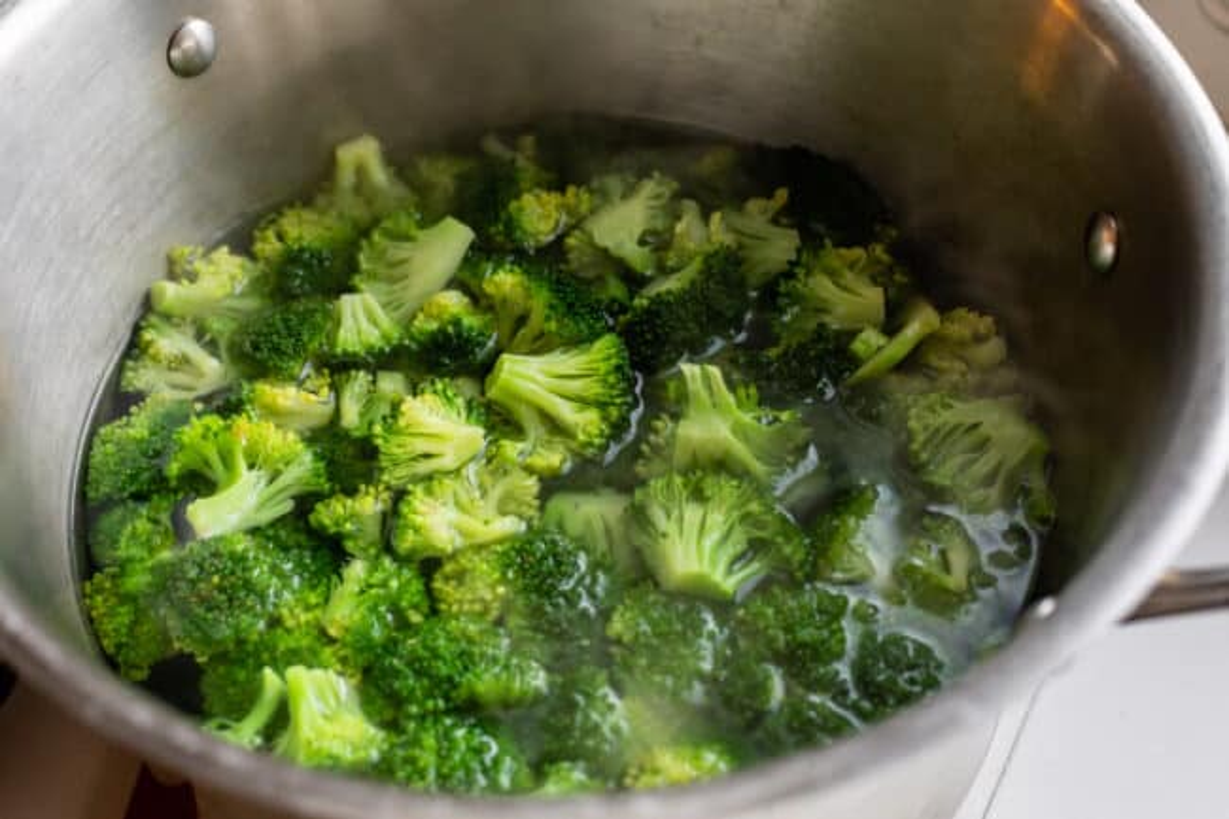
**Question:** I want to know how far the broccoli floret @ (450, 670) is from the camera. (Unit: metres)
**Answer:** It's roughly 0.460 metres from the lens.

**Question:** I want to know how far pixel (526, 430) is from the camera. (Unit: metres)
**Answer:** It's roughly 0.517 metres from the lens.

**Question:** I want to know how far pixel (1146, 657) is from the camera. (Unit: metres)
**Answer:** It's roughly 0.551 metres from the lens.

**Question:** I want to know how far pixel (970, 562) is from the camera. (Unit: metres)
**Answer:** It's roughly 0.498 metres from the lens.

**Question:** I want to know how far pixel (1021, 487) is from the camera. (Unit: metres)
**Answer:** It's roughly 0.517 metres from the lens.

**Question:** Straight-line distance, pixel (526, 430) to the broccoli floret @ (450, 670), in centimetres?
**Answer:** Straight line: 8.4 centimetres.

